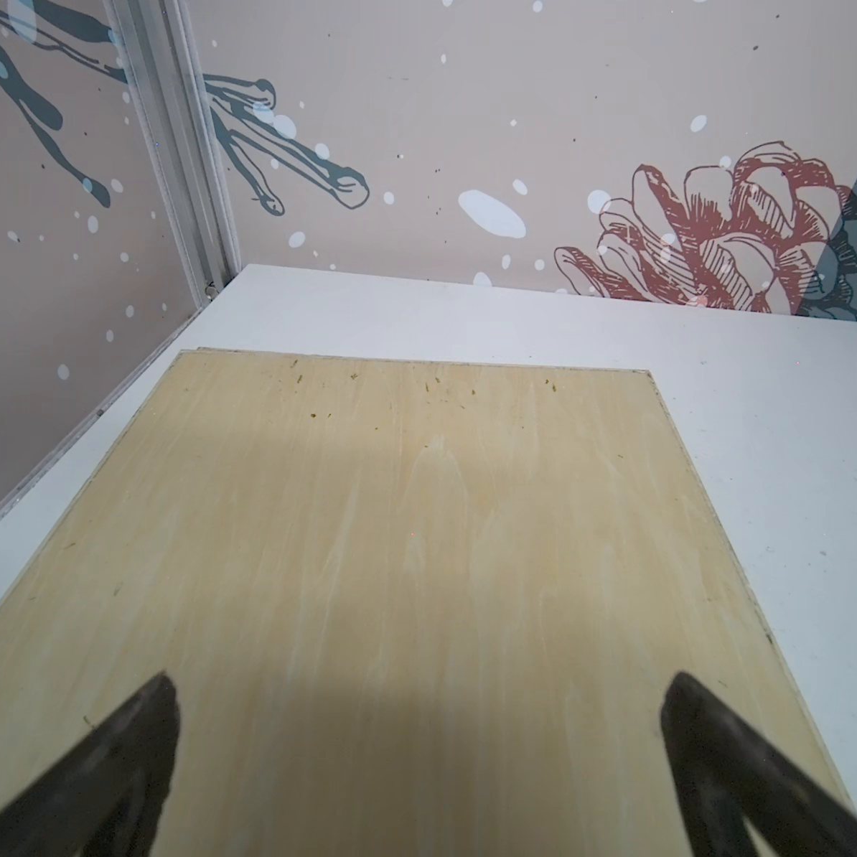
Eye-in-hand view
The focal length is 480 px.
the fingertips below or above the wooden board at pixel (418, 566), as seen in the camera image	below
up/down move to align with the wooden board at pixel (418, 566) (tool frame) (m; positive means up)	-0.06
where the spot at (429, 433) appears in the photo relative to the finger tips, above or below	above
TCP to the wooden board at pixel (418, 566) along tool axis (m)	0.10
